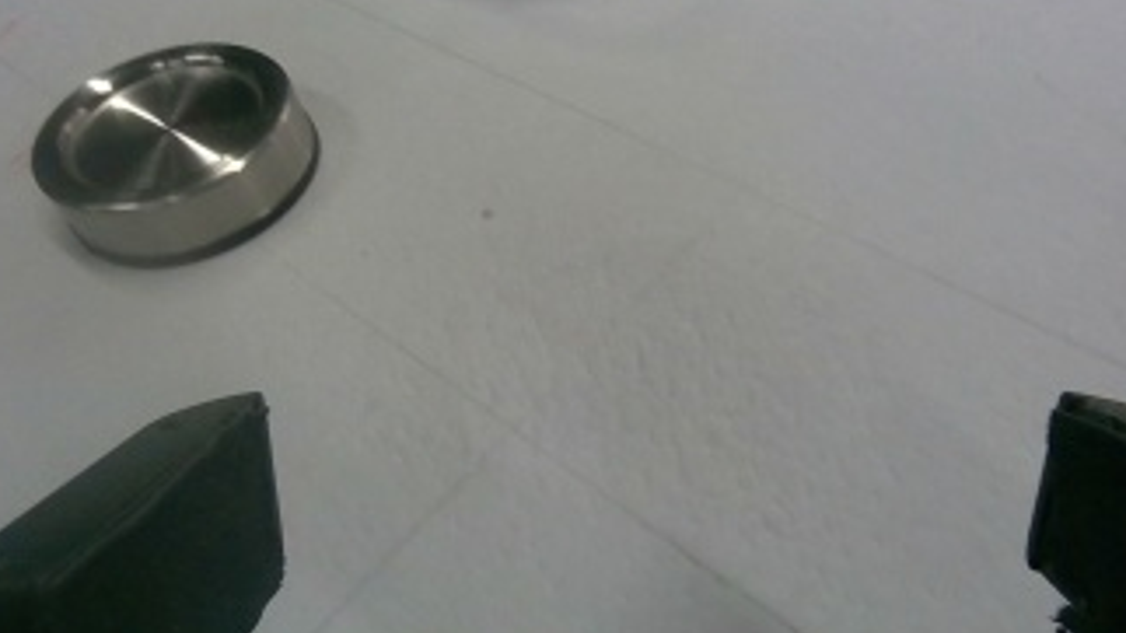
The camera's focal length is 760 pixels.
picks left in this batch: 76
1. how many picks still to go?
There are 76 picks left in this batch.
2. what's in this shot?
A round, shiny metal object sits on a white surface with faint lines, with two dark gripper fingers at the lower edges.
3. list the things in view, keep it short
A round metal object, two gripper fingers and a pale surface.
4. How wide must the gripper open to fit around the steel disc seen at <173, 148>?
Roughly 67 mm
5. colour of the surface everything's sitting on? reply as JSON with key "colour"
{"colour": "white"}
